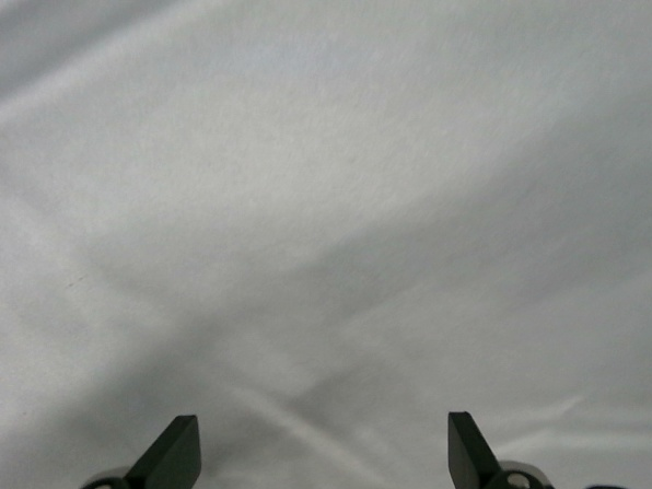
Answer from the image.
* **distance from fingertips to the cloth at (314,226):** 0.10 metres
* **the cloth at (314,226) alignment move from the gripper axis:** 0.01 metres to the left, 0.07 metres up
